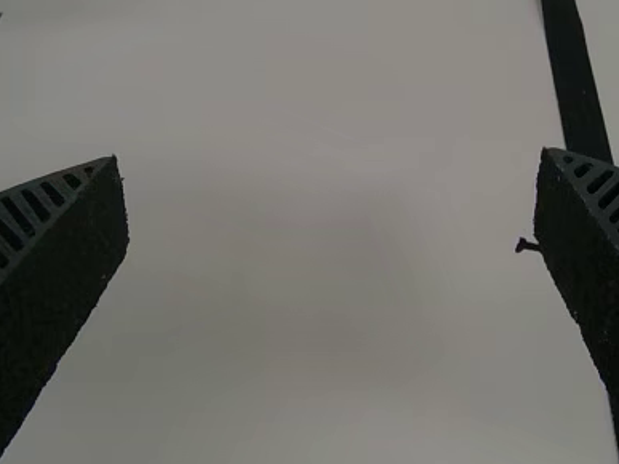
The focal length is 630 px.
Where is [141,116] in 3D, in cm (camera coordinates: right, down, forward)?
(-9.4, -6.5, 35.8)

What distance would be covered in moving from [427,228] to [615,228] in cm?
21.7

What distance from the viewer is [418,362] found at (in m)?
0.272

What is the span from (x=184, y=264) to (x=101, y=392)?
0.065 meters

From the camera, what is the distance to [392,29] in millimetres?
383

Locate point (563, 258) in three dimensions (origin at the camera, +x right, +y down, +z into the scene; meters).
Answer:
(0.044, 0.005, 0.107)

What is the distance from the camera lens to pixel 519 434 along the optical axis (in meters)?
0.253

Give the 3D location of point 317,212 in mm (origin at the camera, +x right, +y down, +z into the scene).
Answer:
(4, -10, 316)

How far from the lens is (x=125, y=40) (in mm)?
394

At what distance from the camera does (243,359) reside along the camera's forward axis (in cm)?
27.9

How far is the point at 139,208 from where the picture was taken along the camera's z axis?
32.4 cm

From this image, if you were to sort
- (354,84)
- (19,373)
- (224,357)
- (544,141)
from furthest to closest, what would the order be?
(354,84), (544,141), (224,357), (19,373)

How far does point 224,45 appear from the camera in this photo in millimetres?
385

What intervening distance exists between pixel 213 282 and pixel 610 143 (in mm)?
220

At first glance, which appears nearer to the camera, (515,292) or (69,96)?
(515,292)

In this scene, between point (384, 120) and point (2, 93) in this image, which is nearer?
point (384, 120)

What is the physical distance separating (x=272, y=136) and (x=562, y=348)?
0.595 feet

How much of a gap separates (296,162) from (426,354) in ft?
0.399

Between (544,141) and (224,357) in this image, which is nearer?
(224,357)

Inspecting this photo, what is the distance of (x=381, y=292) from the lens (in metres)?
0.290

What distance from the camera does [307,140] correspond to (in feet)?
1.116

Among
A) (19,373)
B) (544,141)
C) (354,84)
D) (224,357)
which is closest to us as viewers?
(19,373)

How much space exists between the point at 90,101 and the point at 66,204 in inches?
11.21
